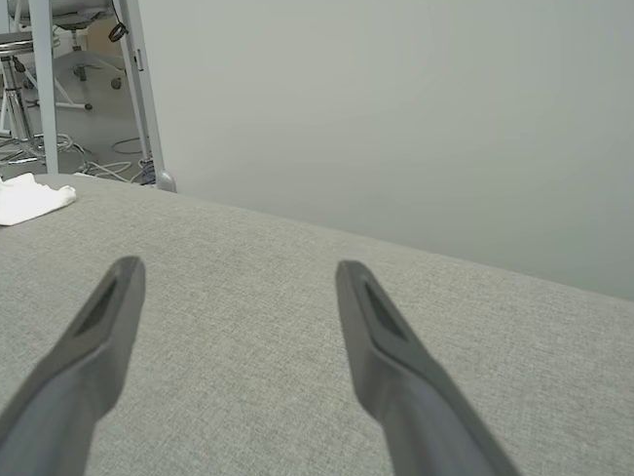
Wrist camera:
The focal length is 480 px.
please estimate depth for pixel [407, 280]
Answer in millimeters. Approx. 346 mm
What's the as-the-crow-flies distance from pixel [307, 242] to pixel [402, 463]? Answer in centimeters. Approx. 32.0 cm
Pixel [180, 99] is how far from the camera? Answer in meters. Approx. 0.743 m
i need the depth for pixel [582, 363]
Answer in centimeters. Approx. 28.1 cm
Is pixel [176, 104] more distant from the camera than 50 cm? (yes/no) Yes
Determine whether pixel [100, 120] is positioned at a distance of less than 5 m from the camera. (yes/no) Yes
